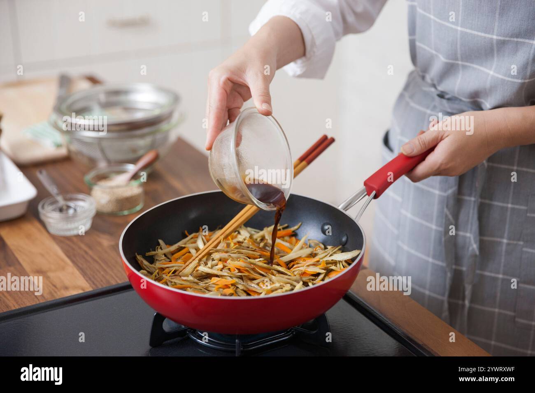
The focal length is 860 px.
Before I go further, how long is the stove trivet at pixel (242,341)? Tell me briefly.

I make the stove trivet at pixel (242,341) about 7.1 inches.

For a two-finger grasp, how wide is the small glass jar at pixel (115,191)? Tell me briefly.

That'd be about 3.4 inches.

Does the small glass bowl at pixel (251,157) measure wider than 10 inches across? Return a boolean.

False

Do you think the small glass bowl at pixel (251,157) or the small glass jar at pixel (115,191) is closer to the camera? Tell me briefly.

That's the small glass bowl.

